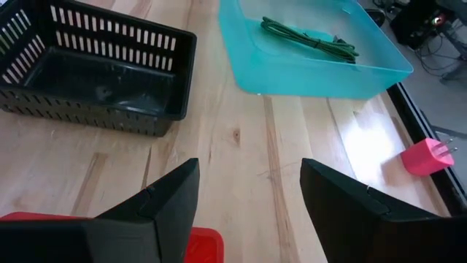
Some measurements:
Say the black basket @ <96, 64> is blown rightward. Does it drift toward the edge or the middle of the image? the middle
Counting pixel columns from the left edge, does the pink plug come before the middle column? no
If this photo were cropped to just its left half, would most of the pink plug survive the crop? no
